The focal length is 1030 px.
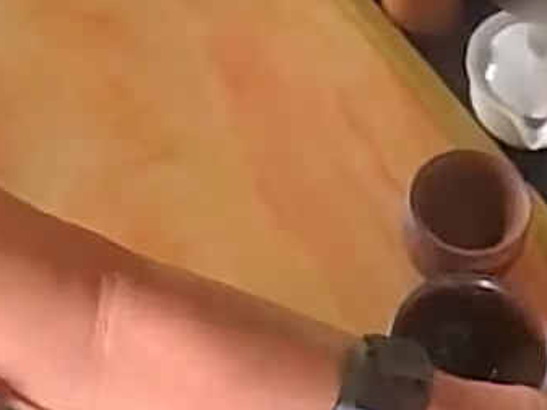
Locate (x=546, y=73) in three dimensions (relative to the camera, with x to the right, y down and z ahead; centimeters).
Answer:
(15.9, -7.6, 60.7)

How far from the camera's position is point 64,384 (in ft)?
1.303

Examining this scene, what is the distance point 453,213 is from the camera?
568mm

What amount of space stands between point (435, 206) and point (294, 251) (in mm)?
109

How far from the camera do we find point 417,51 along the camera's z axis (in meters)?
0.692

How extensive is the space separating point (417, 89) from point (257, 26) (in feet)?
0.374

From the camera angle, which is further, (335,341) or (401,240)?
(401,240)

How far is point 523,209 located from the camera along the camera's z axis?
0.566m

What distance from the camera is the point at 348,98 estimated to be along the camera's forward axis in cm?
67.2

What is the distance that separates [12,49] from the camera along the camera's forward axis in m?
0.674

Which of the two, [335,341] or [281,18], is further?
[281,18]

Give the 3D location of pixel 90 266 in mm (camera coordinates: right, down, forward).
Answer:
(-70, 23, 391)

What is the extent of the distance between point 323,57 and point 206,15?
0.084 m

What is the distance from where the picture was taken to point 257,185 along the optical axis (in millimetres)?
652

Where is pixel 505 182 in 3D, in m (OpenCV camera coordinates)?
(0.128, -0.012, 0.572)

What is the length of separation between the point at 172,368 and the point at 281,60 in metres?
0.317

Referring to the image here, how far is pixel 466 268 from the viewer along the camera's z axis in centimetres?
57.0

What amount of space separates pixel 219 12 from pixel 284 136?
10.2cm

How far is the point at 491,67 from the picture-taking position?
640 mm

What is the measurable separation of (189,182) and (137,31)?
0.375ft
